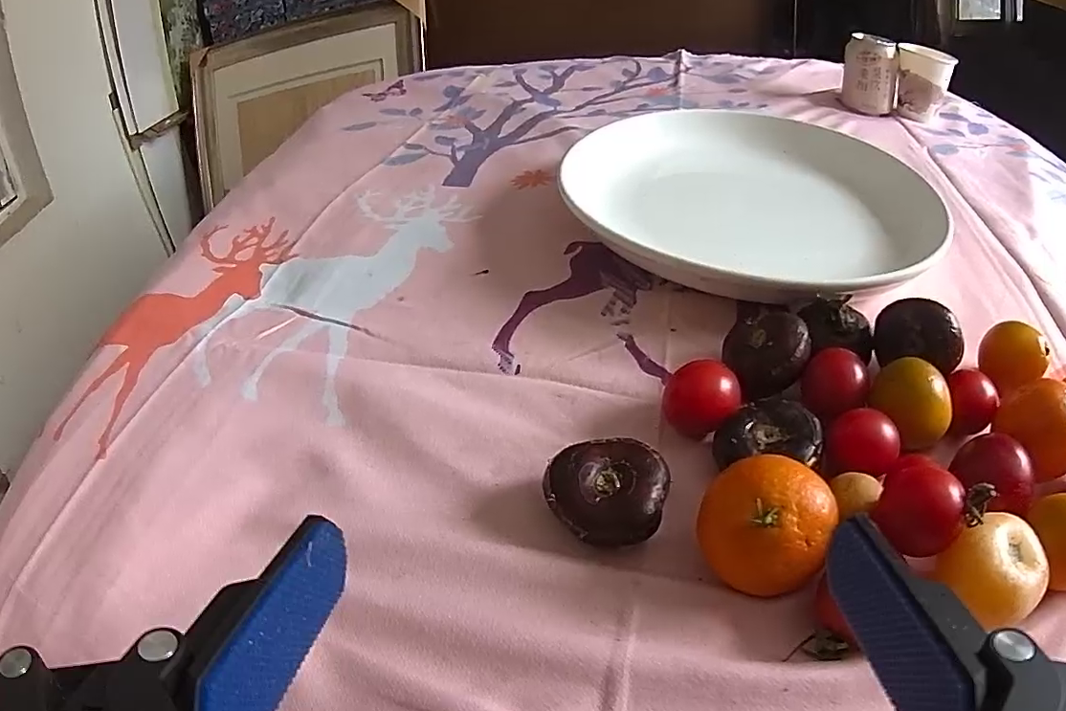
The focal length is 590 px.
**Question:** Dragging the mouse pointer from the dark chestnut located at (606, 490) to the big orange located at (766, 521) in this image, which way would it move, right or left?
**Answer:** right

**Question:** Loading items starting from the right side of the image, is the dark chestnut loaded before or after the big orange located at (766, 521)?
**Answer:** after

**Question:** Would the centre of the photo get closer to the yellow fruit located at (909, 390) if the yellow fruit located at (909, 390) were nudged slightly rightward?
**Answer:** no

